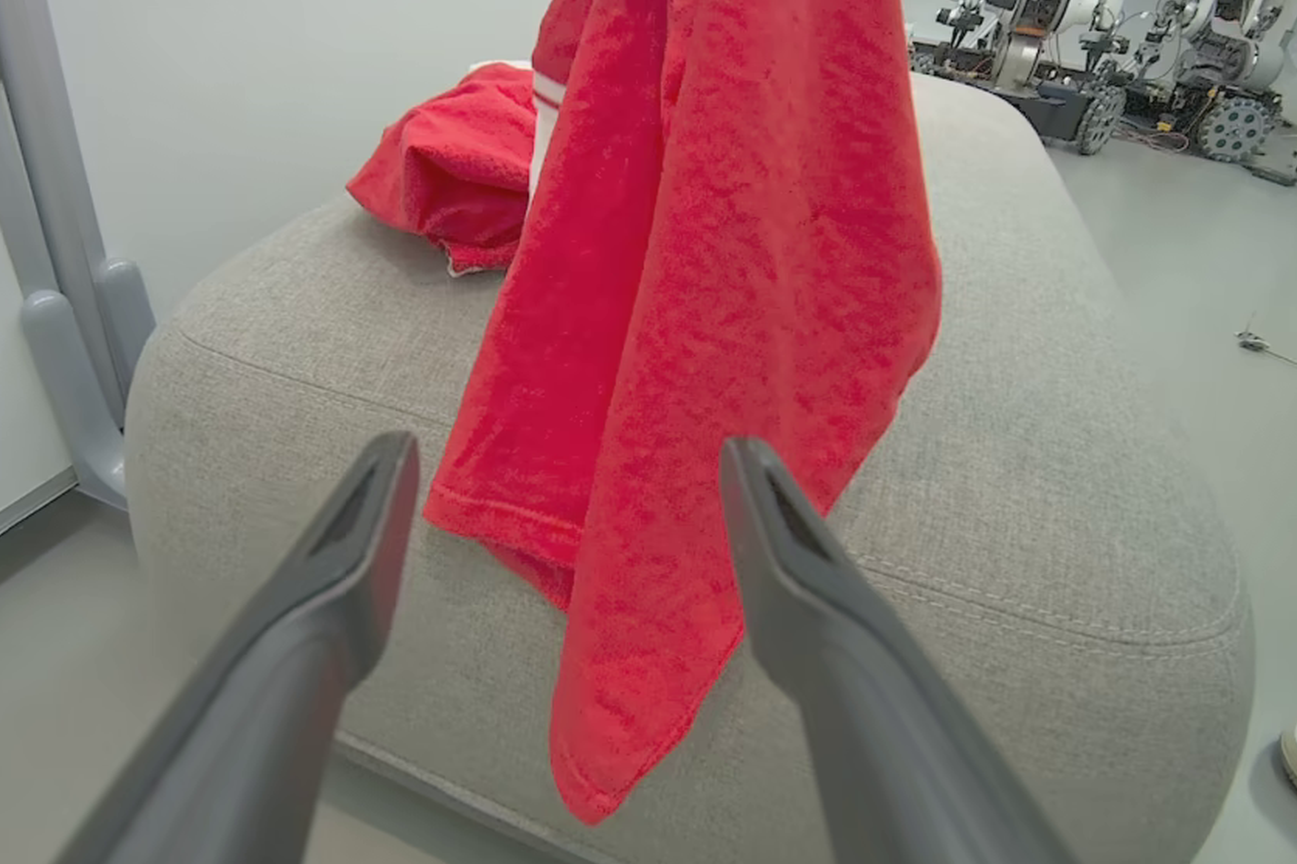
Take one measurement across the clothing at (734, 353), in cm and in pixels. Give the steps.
Real span: about 13.5 cm
Opposite edges: (499, 298), (900, 393)
Span in the image = sqrt((900 - 499)^2 + (393 - 298)^2) = 412 px
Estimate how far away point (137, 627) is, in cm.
60.2
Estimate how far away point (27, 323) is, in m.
0.568
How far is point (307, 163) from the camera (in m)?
0.806
